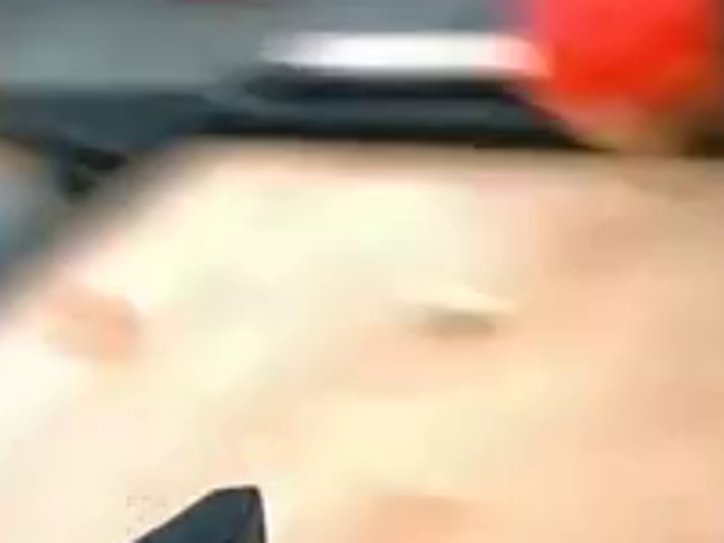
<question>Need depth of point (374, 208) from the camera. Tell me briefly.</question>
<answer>Seen from the camera, point (374, 208) lies at a depth of 0.707 meters.</answer>
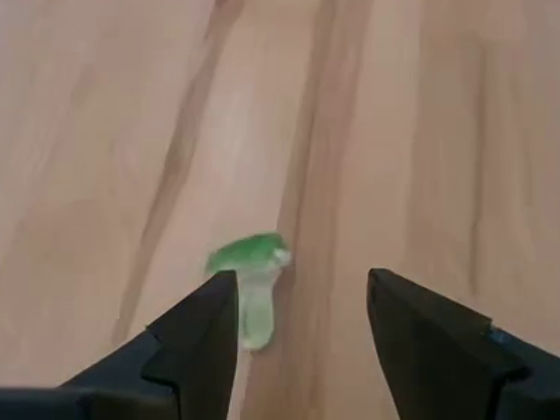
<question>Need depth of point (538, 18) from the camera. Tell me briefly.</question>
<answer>Seen from the camera, point (538, 18) lies at a depth of 0.217 meters.</answer>
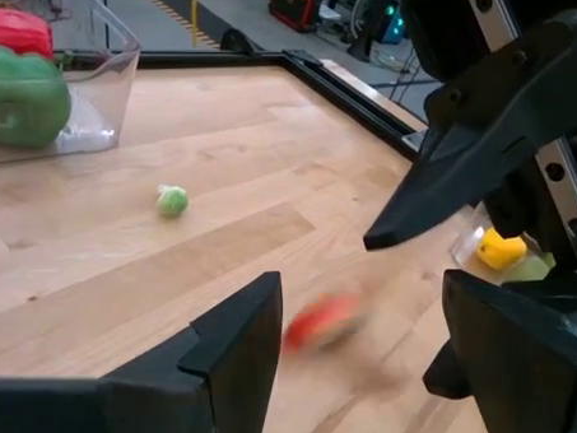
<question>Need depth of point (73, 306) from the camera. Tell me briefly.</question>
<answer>Seen from the camera, point (73, 306) lies at a depth of 0.296 meters.</answer>
